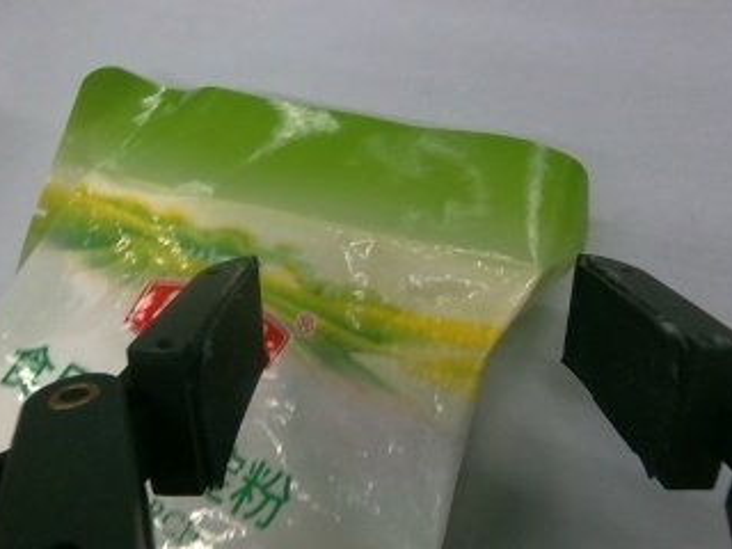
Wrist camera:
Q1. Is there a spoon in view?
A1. No, there is no spoon in view.

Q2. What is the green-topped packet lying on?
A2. A pale, plain surface.

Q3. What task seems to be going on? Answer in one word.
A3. Grasping

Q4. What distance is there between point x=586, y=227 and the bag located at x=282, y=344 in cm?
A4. 8cm.

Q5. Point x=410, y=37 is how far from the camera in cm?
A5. 15cm.

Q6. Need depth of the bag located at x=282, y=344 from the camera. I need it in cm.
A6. 11cm.

